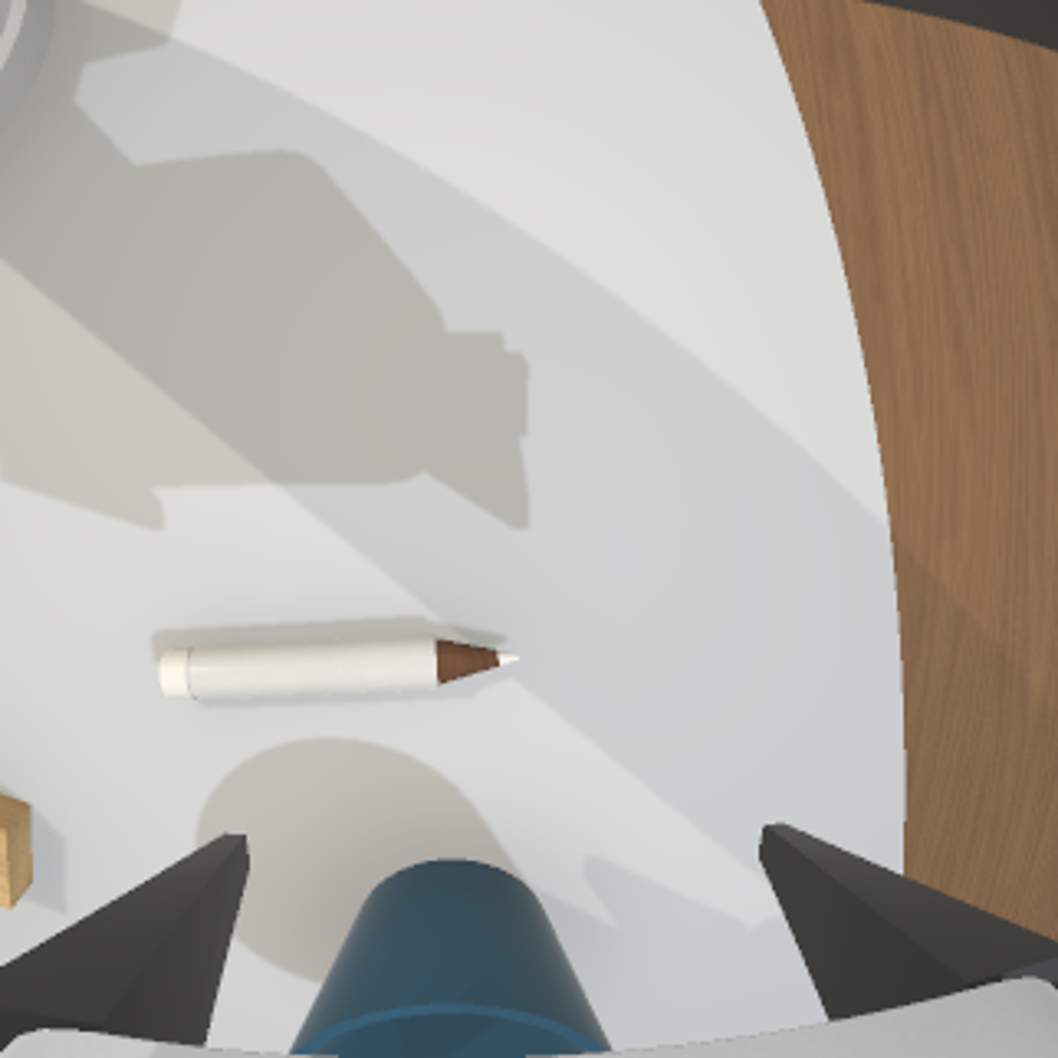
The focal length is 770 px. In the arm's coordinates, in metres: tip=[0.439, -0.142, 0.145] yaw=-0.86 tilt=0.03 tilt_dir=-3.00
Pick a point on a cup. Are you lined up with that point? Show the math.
Cup: at (451, 964)
Where the gripper would land: (489, 660)
Gap right in the image ≈ -0.009 m
Gap up in the image ≈ -0.054 m
Image right, in the arm's axes = (cos(yaw), sin(yaw)) = (cos(-0.86), sin(-0.86)) = (0.652, -0.758)
Image up, in the arm's axes = (-sin(yaw), cos(yaw)) = (0.758, 0.652)
Move = gap right * image right + gap up * image up = -0.009 * (0.652, -0.758) + (-0.054) * (0.758, 0.652) = (-0.047, -0.028) m
New position = tip + move = (0.439, -0.142) + (-0.047, -0.028) = (0.392, -0.170) m
Distance to move = sqrt((-0.047)^2 + (-0.028)^2) = 0.055 m
Lined up (within 0.02 m)? 0.055 >= 0.02, so no
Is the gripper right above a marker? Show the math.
Marker: at (320, 668)
Where the gripper would land: (489, 660)
Gap right in the image ≈ -0.043 m
Gap up in the image ≈ 0.002 m
Image right, in the arm's axes = (cos(yaw), sin(yaw)) = (cos(-0.86), sin(-0.86)) = (0.652, -0.758)
Image up, in the arm's axes = (-sin(yaw), cos(yaw)) = (0.758, 0.652)
Move = gap right * image right + gap up * image up = -0.043 * (0.652, -0.758) + 0.002 * (0.758, 0.652) = (-0.027, 0.034) m
New position = tip + move = (0.439, -0.142) + (-0.027, 0.034) = (0.412, -0.108) m
Distance to move = sqrt((-0.027)^2 + 0.034^2) = 0.043 m
Lined up (within 0.02 m)? 0.043 >= 0.02, so no
